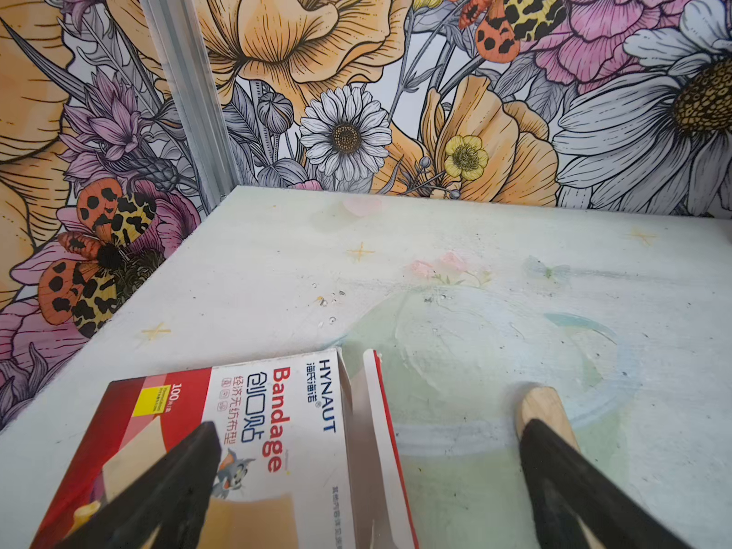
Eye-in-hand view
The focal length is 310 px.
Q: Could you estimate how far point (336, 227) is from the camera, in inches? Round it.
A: About 14 in from the camera.
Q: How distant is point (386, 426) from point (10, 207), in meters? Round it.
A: I'd say 0.30 m.
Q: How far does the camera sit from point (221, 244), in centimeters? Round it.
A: Estimated at 34 cm.
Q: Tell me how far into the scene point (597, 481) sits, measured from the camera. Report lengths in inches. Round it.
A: Maybe 3 in.
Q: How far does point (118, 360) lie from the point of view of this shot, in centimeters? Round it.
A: The depth is 24 cm.
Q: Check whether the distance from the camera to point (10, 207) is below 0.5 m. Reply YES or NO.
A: YES.
